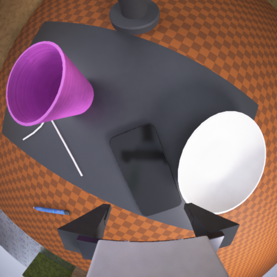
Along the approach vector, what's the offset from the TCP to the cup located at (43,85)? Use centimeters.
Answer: 4.7
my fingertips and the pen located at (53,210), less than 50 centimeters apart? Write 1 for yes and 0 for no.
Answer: 1
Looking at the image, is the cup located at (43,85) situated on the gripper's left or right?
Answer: left
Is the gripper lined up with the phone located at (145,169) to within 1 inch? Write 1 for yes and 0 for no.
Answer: 1
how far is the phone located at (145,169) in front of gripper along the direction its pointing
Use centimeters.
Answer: 8.5
